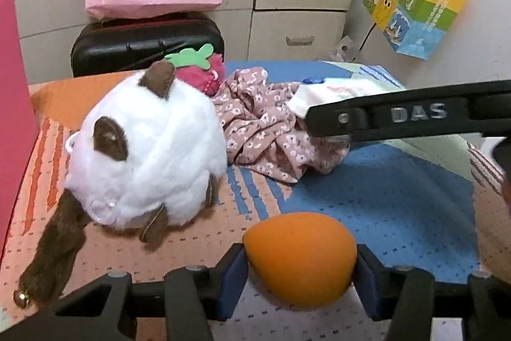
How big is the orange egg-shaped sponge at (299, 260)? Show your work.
Actual size: about 4.0 cm
Edges: (255, 272), (355, 247)
Size in the image = sqrt((355 - 255)^2 + (272 - 247)^2) = 103 px
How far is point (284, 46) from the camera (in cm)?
109.0
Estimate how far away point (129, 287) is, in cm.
8.5
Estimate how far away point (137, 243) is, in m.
0.165
